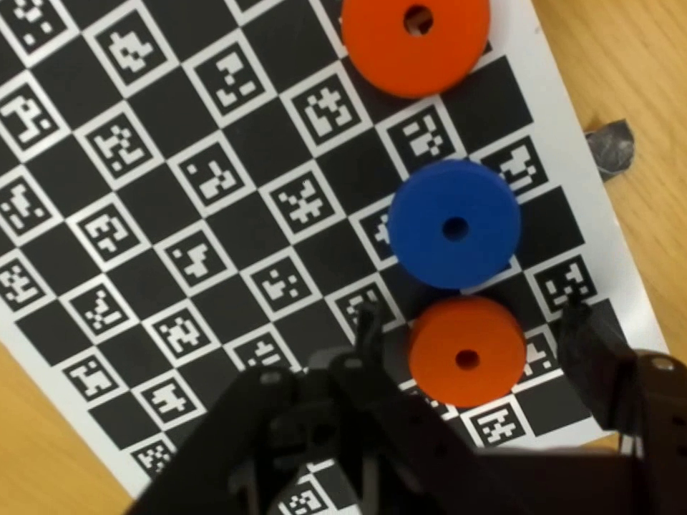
Tapping the orange disc at (466, 335) on its right edge sends it which way, away from the centre or toward the centre of the image?
toward the centre
With scissors working down from the picture's top, which of the orange disc at (466, 335) or the blue disc at (455, 202) do they reach first?
the blue disc
